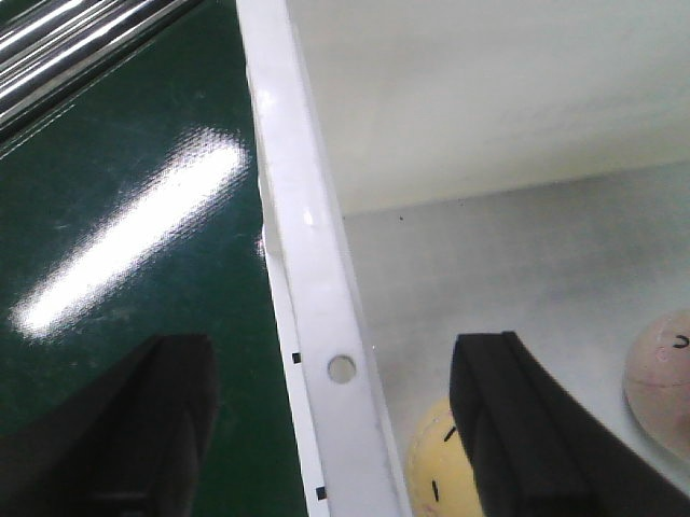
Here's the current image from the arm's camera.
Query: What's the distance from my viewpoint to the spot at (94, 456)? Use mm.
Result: 75
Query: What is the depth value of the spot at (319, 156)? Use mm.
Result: 142
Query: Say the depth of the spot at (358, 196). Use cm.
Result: 34.5
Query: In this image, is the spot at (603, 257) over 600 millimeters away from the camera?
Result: no
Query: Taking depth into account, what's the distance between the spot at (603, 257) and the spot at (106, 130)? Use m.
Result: 0.370
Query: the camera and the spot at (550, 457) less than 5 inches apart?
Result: yes
